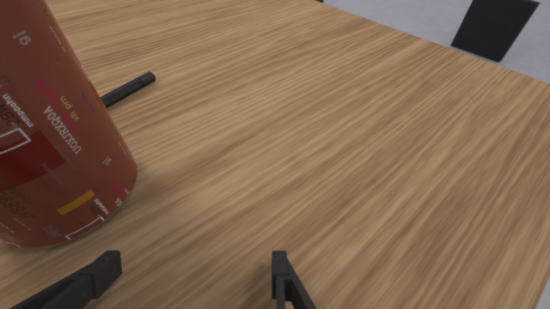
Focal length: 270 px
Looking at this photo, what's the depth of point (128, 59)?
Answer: ~239 millimetres
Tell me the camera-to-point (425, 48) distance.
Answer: ~258 millimetres
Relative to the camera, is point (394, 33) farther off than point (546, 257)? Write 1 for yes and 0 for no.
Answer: 1
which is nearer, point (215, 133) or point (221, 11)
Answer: Point (215, 133)
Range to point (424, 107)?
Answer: ~194 millimetres
